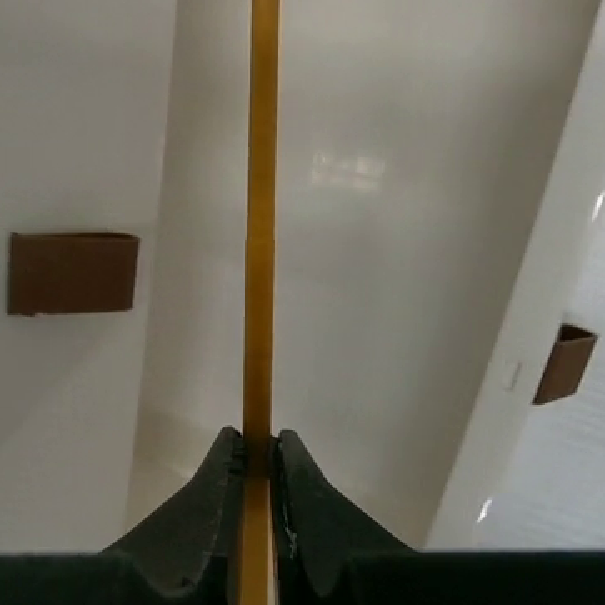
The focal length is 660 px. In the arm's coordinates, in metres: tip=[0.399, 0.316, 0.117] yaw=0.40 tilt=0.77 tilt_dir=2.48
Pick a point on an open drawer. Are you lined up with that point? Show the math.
Open drawer: at (392, 267)
Going straight down, the gripper lands at: (395, 340)
Gap right in the picture ≈ -0.002 m
Gap up in the picture ≈ 0.029 m
Picture right, in the arm's axes = (cos(yaw), sin(yaw)) = (cos(0.40), sin(0.40)) = (0.921, 0.389)
Picture up, in the arm's axes = (-sin(yaw), cos(yaw)) = (-0.389, 0.921)
Move = gap right · picture right + gap up · picture up = -0.002 · (0.921, 0.389) + 0.029 · (-0.389, 0.921) = (-0.013, 0.026) m
Target = tip + move = (0.399, 0.316) + (-0.013, 0.026) = (0.386, 0.342) m
Length of the move = √((-0.013)² + 0.026²) = 0.029 m
Lined up (within 0.02 m)? 0.029 ≥ 0.02, so no
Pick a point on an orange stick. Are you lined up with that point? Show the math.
Orange stick: at (262, 184)
Going straight down, the gripper lands at: (395, 340)
Gap right in the picture ≈ 0.009 m, after correcting for the viewing angle (in raw pixels, the point is left of the landing spot)
Gap up in the picture ≈ 0.056 m
Picture right, in the arm's axes = (cos(yaw), sin(yaw)) = (cos(0.40), sin(0.40)) = (0.921, 0.389)
Picture up, in the arm's axes = (-sin(yaw), cos(yaw)) = (-0.389, 0.921)
Move = gap right · picture right + gap up · picture up = 0.009 · (0.921, 0.389) + 0.056 · (-0.389, 0.921) = (-0.013, 0.055) m
Target = tip + move = (0.399, 0.316) + (-0.013, 0.055) = (0.386, 0.371) m
Length of the move = √((-0.013)² + 0.055²) = 0.057 m
Lined up (within 0.02 m)? 0.057 ≥ 0.02, so no
